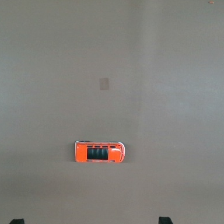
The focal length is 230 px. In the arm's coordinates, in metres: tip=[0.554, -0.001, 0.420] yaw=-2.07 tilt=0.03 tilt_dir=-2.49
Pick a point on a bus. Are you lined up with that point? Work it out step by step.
Bus: at (100, 152)
Spot straight below the gripper: (99, 147)
Offset right in the image: about 0.000 m
Offset up in the image: about -0.011 m
Image right, in the arm's axes = (cos(yaw), sin(yaw)) = (cos(-2.07), sin(-2.07)) = (-0.479, -0.878)
Image up, in the arm's axes = (-sin(yaw), cos(yaw)) = (0.878, -0.479)
Move = offset right * image right + offset up * image up = 0.000 * (-0.479, -0.878) + (-0.011) * (0.878, -0.479) = (-0.010, 0.005) m
Goal = tip + move = (0.554, -0.001) + (-0.010, 0.005) = (0.544, 0.004) m
Length of the move = sqrt((-0.010)^2 + 0.005^2) = 0.011 m
Lined up (within 0.02 m)? 0.011 < 0.02, so yes
